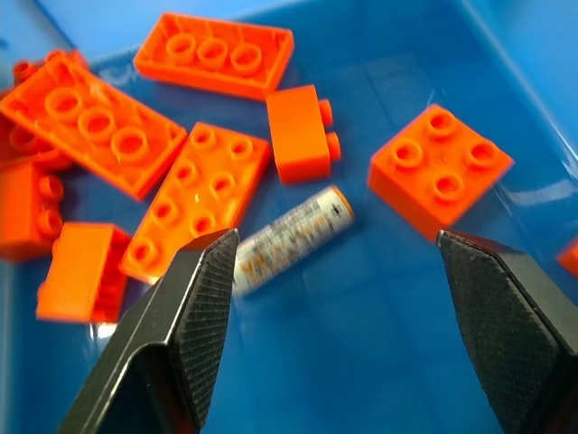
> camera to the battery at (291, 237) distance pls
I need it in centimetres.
11.2 cm
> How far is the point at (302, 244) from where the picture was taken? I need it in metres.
0.113 m
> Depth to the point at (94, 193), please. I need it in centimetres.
13.2 cm
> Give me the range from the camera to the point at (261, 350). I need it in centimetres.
10.8 cm
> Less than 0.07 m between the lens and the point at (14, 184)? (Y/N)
N
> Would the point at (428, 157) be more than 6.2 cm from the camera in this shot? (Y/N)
Y
